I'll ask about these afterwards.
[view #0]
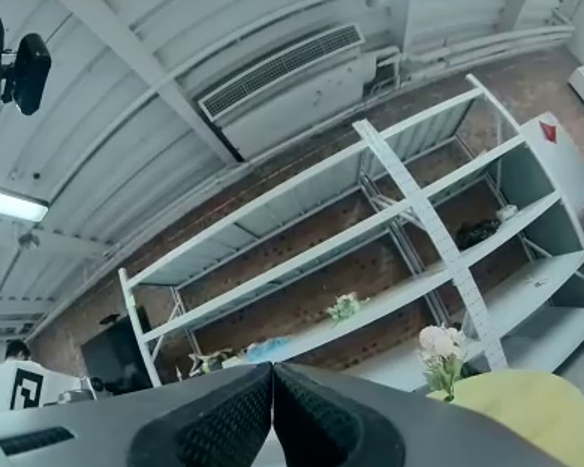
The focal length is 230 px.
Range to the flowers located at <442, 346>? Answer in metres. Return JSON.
{"value_m": 0.42}
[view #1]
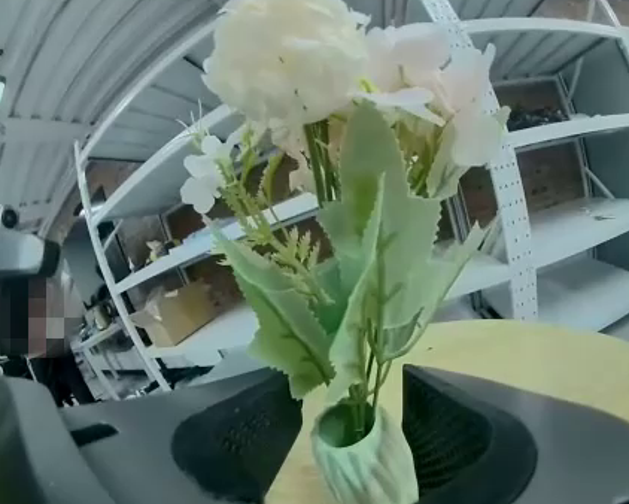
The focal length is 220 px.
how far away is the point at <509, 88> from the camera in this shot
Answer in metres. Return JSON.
{"value_m": 0.88}
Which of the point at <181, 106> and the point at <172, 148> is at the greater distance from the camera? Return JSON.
{"value": "point at <181, 106>"}
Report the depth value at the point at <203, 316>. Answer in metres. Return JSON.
{"value_m": 1.27}
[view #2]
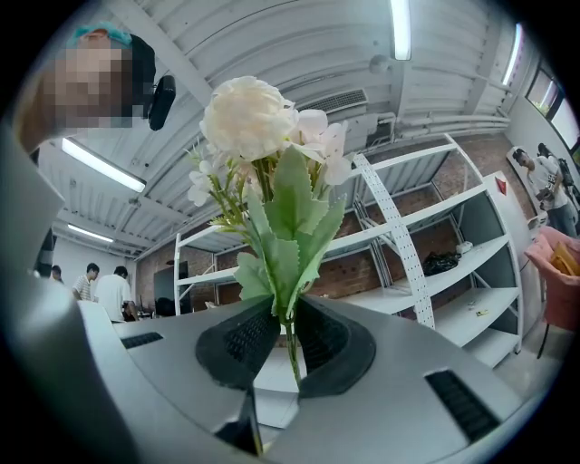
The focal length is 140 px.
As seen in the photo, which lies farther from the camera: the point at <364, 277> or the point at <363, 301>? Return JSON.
{"value": "point at <364, 277>"}
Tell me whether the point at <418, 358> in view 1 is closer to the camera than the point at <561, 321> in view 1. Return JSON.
{"value": true}
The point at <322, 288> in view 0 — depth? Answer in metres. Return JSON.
{"value_m": 1.76}
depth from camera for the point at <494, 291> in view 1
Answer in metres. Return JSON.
{"value_m": 1.12}
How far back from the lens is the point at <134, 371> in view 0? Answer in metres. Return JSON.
{"value_m": 1.46}
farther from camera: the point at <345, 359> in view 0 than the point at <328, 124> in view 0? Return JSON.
{"value": false}
